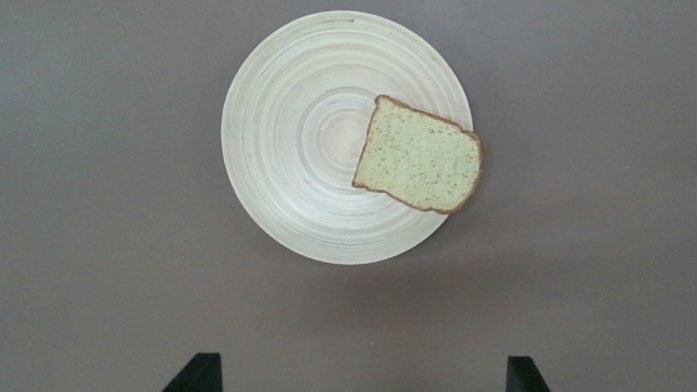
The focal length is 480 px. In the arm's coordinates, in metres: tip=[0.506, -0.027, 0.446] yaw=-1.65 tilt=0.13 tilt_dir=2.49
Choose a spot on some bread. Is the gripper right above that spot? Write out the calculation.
Bread: pixel (420, 158)
Spot straight below the gripper: (413, 167)
Error right in the image ≈ 0.008 m
Error up in the image ≈ 0.011 m
Image right, in the arm's axes = (cos(yaw), sin(yaw)) = (cos(-1.65), sin(-1.65)) = (-0.079, -0.997)
Image up, in the arm's axes = (-sin(yaw), cos(yaw)) = (0.997, -0.079)
Move = error right * image right + error up * image up = 0.008 * (-0.079, -0.997) + 0.011 * (0.997, -0.079) = (0.010, -0.009) m
Target = tip + move = (0.506, -0.027) + (0.010, -0.009) = (0.516, -0.036) m
Length of the move = sqrt(0.010^2 + (-0.009)^2) = 0.013 m
Lined up (within 0.02 m)? 0.013 < 0.02, so yes
